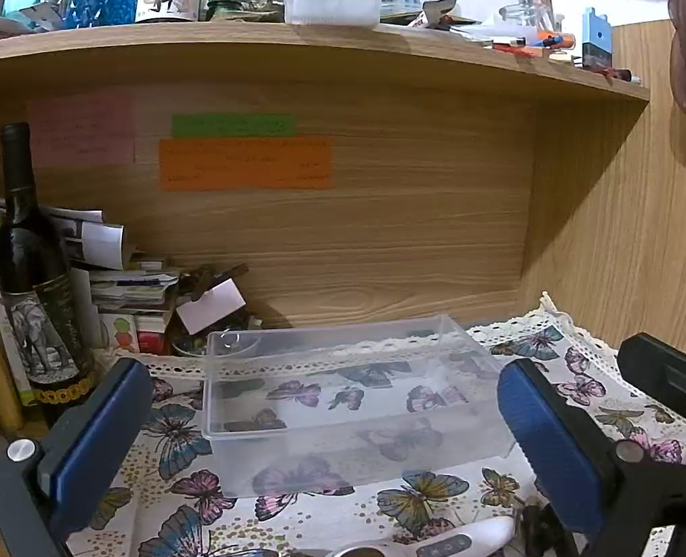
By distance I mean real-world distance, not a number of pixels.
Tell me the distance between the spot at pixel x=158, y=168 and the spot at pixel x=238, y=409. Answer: around 28.7 cm
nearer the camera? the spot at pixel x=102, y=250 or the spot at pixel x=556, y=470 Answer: the spot at pixel x=556, y=470
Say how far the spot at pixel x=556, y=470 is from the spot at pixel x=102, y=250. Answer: around 38.7 cm
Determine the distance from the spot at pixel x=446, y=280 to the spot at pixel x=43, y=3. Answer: around 60.1 cm
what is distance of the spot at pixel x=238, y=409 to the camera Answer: around 39.9 cm
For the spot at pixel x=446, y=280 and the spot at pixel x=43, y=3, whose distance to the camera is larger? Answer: the spot at pixel x=446, y=280
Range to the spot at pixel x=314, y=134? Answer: around 47.9 cm
